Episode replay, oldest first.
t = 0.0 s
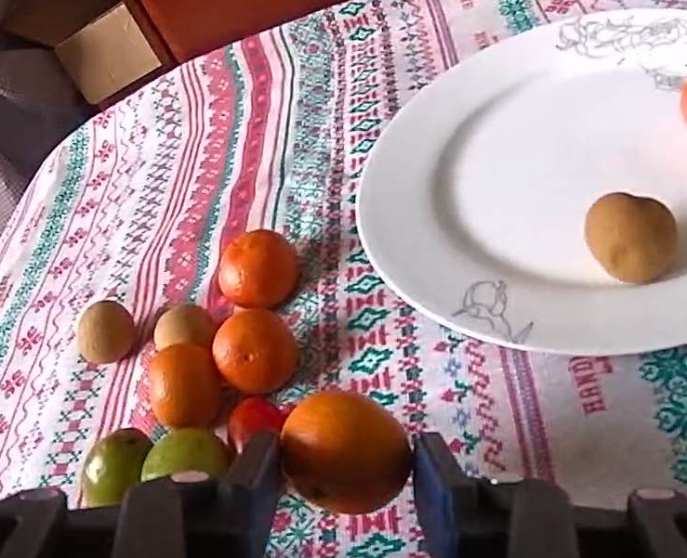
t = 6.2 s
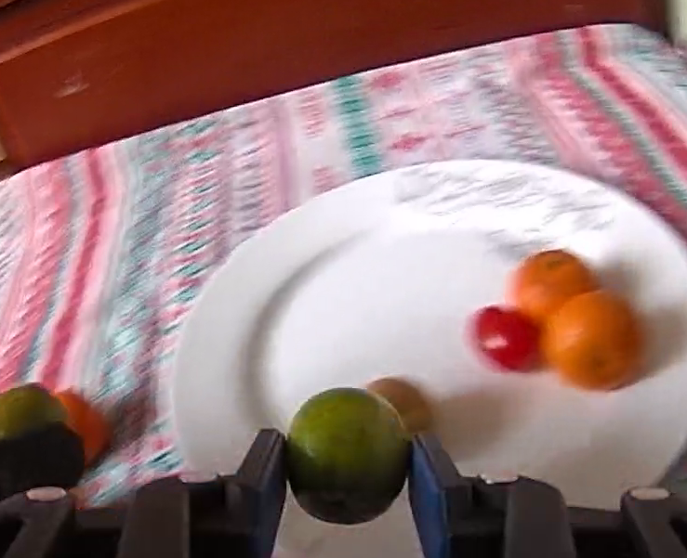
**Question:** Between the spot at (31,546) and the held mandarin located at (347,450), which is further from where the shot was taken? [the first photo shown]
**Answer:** The held mandarin located at (347,450).

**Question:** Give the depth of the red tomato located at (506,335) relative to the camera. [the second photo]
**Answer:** 23.0 cm.

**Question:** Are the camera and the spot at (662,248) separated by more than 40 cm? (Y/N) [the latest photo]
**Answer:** N.

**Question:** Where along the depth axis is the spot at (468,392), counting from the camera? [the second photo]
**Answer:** 23.5 cm.

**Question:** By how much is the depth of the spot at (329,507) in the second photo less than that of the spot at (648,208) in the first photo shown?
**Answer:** 6.0 cm.

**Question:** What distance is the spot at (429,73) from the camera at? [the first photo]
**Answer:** 35.5 cm.

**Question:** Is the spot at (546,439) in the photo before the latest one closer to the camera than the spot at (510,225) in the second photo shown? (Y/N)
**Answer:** Y.

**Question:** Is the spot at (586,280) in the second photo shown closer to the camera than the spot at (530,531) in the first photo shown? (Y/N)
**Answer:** N.

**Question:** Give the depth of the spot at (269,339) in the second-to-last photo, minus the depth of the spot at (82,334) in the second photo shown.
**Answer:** -7.9 cm.

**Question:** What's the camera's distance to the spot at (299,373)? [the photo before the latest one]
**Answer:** 25.0 cm.

